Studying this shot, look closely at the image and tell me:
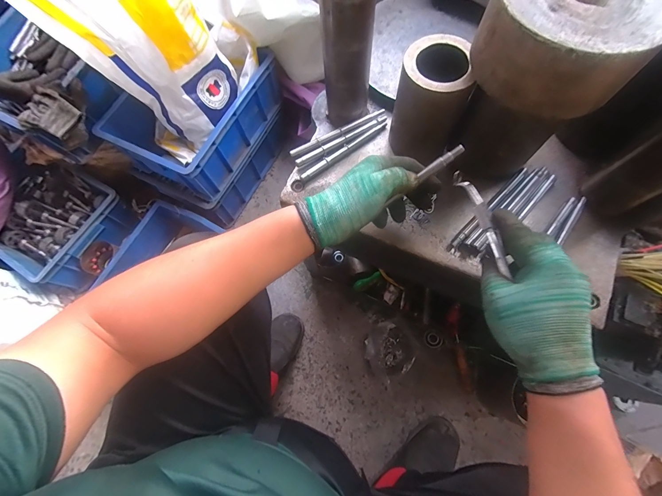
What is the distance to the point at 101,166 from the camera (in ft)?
2.81

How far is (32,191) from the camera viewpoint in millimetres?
865

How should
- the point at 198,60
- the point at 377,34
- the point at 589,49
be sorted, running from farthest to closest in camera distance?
the point at 198,60 → the point at 377,34 → the point at 589,49

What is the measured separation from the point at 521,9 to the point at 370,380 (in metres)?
0.74

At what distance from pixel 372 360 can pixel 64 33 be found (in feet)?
2.87

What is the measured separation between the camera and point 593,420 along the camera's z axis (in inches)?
9.08

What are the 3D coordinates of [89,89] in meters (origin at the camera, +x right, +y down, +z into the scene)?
(-0.551, -0.361, 0.686)

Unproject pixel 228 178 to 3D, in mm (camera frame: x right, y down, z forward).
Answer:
(-273, -187, 806)

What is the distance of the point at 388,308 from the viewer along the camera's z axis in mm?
807

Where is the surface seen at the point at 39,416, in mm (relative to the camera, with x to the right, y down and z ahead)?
(-211, 122, 217)

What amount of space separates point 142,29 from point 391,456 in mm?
1028

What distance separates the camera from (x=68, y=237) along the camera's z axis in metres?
0.81

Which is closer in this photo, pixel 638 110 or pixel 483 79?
pixel 483 79

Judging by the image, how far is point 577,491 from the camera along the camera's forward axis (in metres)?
0.24

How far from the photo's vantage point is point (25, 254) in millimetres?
847

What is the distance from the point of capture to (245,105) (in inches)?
29.15

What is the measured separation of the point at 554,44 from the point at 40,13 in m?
0.70

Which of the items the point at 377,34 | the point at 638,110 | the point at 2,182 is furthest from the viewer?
the point at 2,182

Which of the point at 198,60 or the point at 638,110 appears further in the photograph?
the point at 198,60

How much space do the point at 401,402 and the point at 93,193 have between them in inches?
40.01

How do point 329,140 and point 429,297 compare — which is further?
point 429,297

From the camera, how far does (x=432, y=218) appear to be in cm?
42.8

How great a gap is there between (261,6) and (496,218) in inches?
26.97
